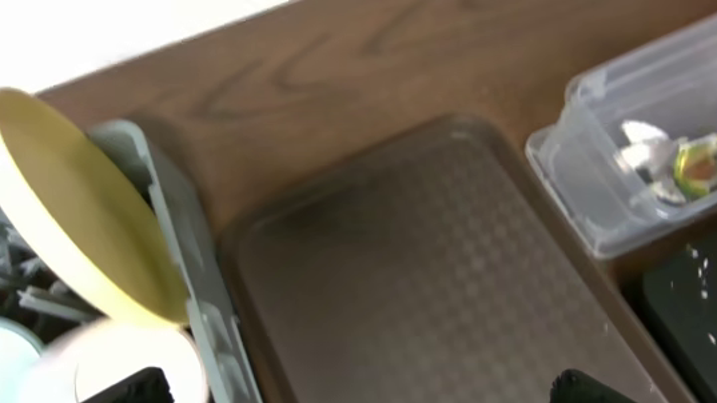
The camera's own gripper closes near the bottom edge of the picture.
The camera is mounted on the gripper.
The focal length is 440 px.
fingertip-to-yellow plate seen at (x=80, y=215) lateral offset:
left by 15 cm
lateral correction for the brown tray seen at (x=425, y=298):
right
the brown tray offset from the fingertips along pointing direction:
26 cm
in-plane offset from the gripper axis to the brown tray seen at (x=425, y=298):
right by 6 cm / down by 15 cm
